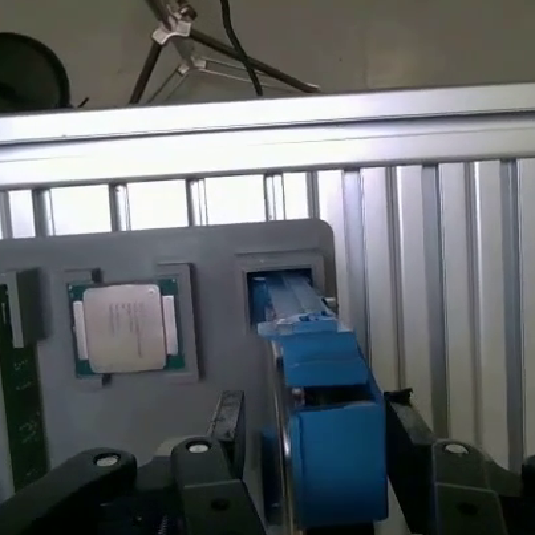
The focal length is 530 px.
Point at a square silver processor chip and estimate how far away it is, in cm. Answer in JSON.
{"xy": [124, 315], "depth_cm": 25.2}
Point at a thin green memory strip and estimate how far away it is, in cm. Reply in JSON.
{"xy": [20, 371], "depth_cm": 25.2}
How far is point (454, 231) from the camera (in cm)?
27.1
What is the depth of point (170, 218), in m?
0.270
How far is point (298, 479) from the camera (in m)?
0.112
